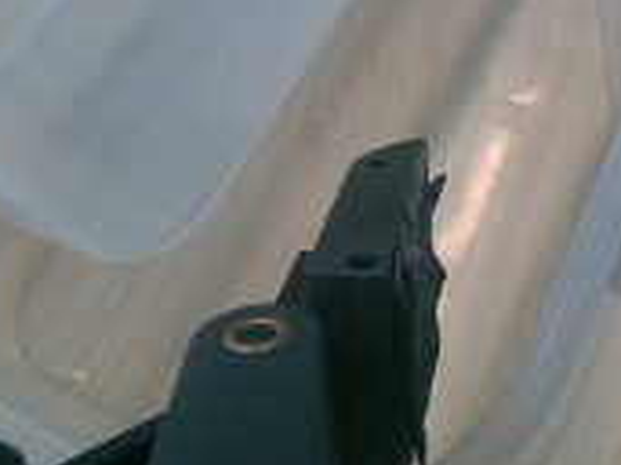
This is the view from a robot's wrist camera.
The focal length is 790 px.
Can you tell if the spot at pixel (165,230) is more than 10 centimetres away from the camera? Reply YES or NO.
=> YES
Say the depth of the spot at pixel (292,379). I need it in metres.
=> 0.073 metres
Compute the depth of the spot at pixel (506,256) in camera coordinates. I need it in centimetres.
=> 19.6 centimetres
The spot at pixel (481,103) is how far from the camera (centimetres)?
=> 22.3 centimetres
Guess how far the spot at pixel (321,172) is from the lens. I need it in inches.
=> 9.2 inches
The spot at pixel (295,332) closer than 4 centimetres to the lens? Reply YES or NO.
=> NO
